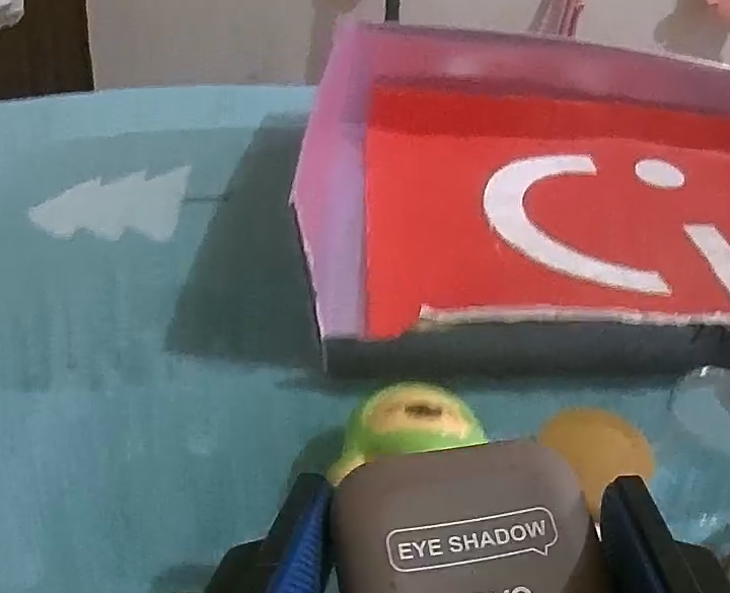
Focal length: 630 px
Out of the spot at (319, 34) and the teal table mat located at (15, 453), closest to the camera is the teal table mat located at (15, 453).
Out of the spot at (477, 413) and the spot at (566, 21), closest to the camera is the spot at (477, 413).
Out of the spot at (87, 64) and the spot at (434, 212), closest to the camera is the spot at (434, 212).
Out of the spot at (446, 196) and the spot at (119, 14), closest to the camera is the spot at (446, 196).
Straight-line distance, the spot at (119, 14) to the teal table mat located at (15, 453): 1331 millimetres.
